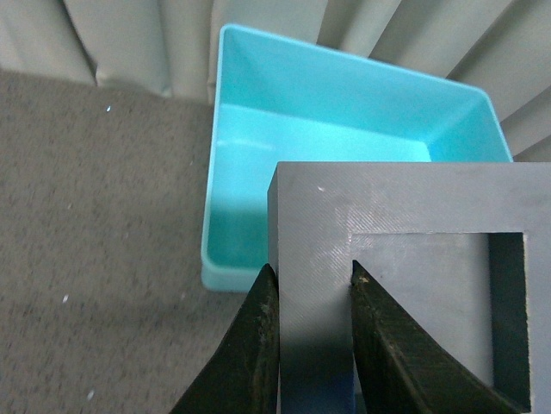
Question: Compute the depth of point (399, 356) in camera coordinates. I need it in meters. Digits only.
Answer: 0.065

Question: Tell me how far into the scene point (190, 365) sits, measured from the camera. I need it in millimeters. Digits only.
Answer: 286

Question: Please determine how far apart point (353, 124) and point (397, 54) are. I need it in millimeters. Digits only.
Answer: 97

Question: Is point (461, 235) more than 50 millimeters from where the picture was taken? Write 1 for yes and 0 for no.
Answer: 1

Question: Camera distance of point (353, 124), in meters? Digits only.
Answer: 0.450

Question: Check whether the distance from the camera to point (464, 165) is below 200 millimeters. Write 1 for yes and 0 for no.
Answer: 1

